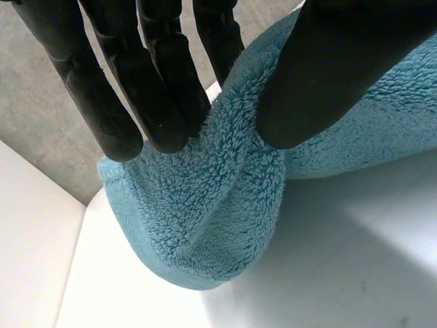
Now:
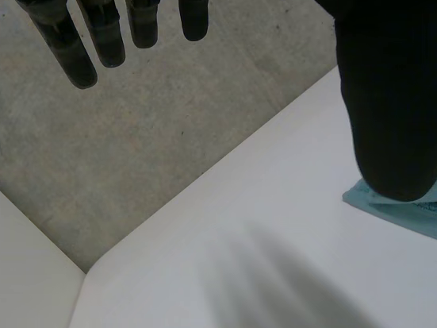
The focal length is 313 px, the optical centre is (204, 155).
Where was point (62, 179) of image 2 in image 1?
[50, 116]
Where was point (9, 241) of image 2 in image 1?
[6, 176]
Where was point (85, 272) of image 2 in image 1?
[85, 205]
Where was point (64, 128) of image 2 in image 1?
[45, 62]
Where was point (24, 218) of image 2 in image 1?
[17, 157]
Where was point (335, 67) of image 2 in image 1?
out of view
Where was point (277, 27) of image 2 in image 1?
out of view
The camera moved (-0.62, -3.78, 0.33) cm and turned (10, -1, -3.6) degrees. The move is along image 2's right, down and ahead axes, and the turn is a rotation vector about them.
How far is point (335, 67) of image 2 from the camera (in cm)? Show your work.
In image 1: out of view, so can't triangulate
Depth by eye ≈ 71.2 cm
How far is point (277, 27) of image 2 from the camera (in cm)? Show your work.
In image 1: out of view, so can't triangulate
Depth by eye ≈ 67.5 cm
